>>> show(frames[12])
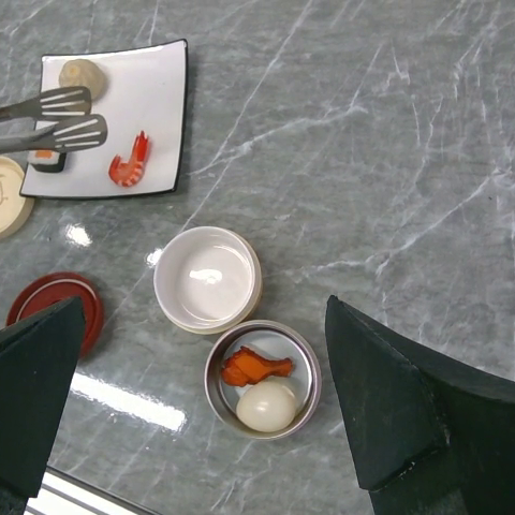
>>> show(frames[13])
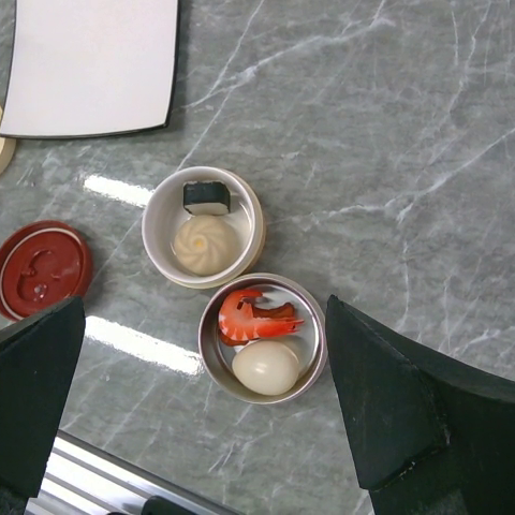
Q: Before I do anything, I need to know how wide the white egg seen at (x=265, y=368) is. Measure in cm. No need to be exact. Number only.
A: 6
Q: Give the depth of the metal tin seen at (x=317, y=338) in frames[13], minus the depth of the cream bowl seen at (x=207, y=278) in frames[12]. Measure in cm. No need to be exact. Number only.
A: -9
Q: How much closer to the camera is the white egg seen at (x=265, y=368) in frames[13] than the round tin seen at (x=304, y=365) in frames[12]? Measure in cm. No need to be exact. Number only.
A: 7
